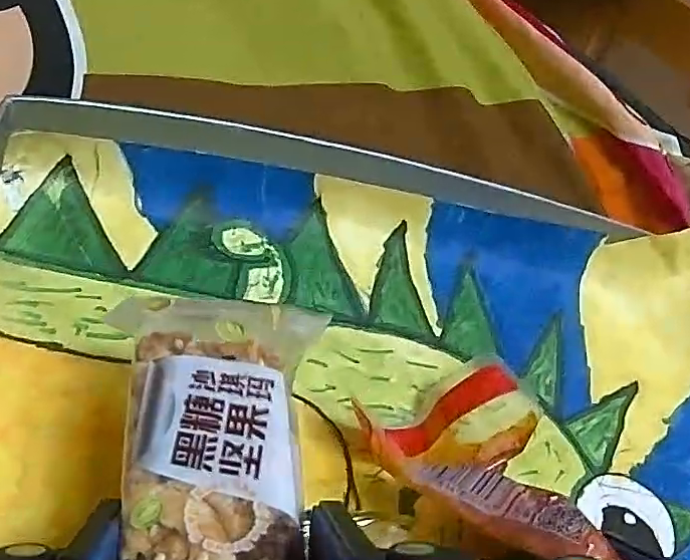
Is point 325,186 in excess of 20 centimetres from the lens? Yes
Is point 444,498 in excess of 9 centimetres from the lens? Yes
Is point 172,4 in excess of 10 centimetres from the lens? Yes
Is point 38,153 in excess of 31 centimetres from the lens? No
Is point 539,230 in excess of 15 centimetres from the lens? Yes
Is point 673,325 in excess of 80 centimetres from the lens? No
